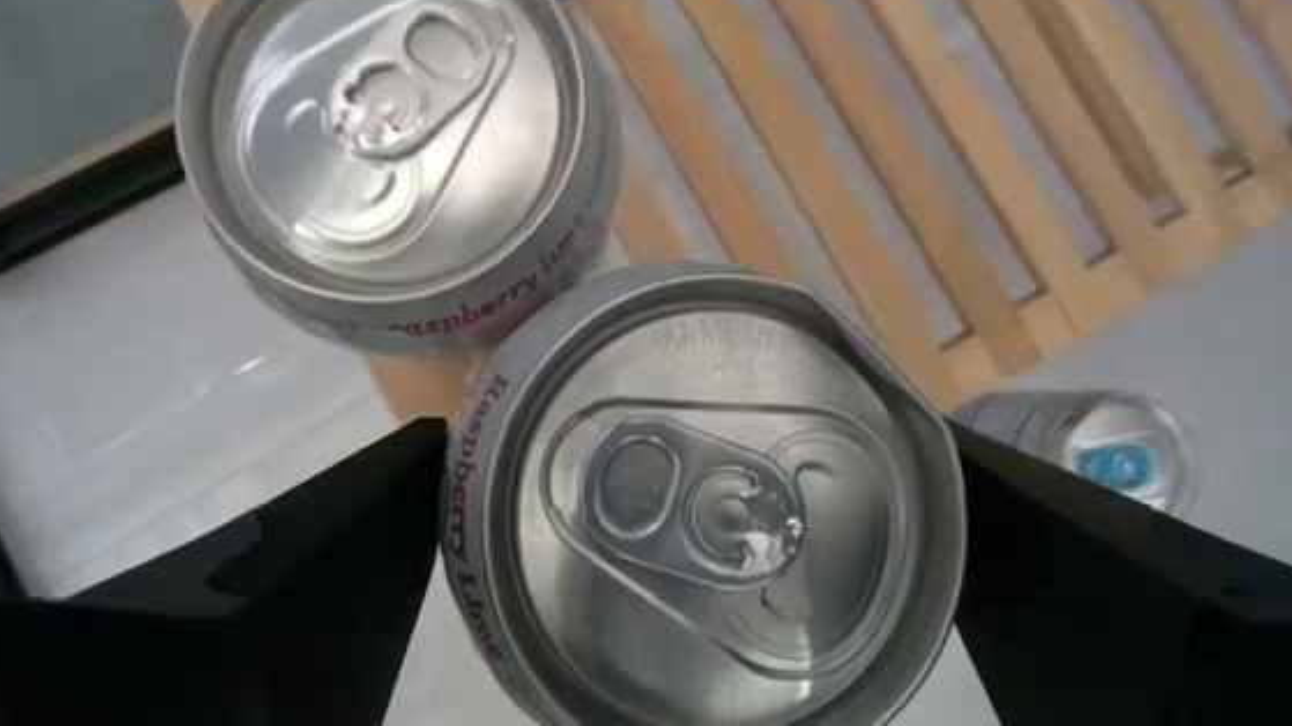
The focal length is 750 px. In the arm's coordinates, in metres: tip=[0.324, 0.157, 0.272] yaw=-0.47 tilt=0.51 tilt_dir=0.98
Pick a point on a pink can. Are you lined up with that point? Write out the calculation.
Pink can: pixel (713, 489)
Going straight down, the gripper lands at: (667, 448)
Gap right in the image ≈ 0.001 m
Gap up in the image ≈ -0.005 m
Image right, in the arm's axes = (cos(yaw), sin(yaw)) = (cos(-0.47), sin(-0.47)) = (0.892, -0.453)
Image up, in the arm's axes = (-sin(yaw), cos(yaw)) = (0.453, 0.892)
Move = gap right · image right + gap up · image up = 0.001 · (0.892, -0.453) + (-0.005) · (0.453, 0.892) = (-0.001, -0.005) m
Target = tip + move = (0.324, 0.157) + (-0.001, -0.005) = (0.323, 0.152) m
Distance to move = √((-0.001)² + (-0.005)²) = 0.005 m
Lined up (within 0.02 m)? 0.005 < 0.02, so yes
